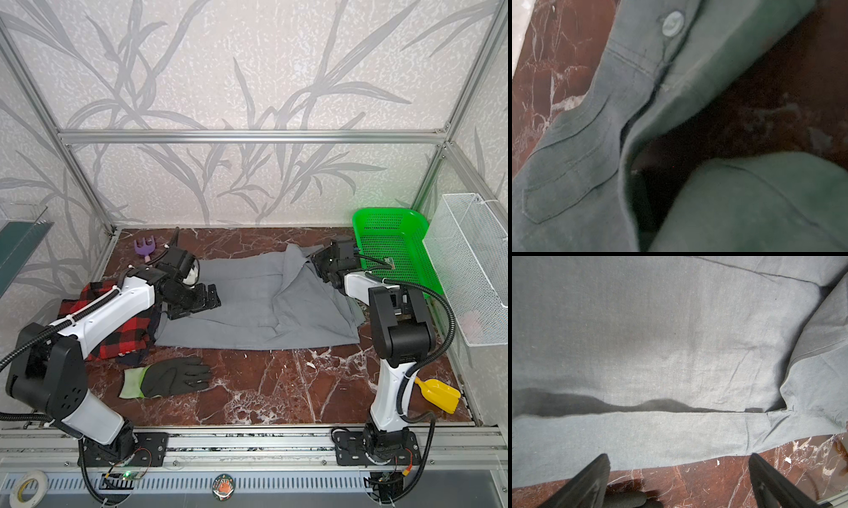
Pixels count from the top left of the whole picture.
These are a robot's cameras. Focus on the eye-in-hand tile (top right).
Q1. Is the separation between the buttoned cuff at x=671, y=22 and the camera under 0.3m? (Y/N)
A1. Y

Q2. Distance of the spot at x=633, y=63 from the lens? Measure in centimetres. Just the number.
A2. 16.0

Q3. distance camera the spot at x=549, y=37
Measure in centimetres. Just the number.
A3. 24.0

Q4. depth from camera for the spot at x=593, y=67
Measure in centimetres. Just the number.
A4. 20.7

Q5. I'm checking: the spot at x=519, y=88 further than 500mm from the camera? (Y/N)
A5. N

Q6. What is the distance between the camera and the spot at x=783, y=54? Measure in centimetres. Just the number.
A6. 13.7

